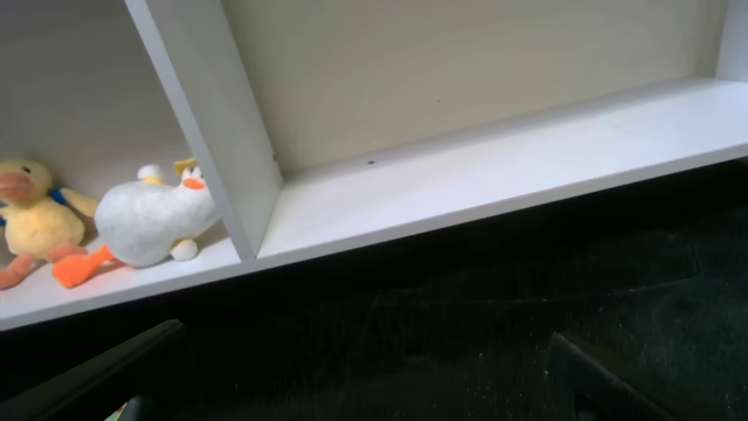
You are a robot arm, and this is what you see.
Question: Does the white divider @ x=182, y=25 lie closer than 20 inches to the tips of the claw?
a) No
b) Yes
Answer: b

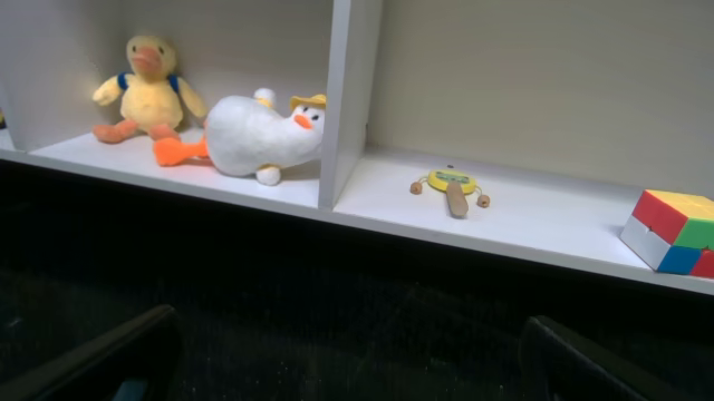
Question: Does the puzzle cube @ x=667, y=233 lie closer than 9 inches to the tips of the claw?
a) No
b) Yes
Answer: a

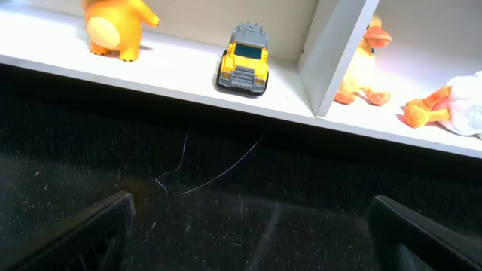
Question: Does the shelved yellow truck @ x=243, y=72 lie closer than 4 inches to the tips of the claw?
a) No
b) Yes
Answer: a

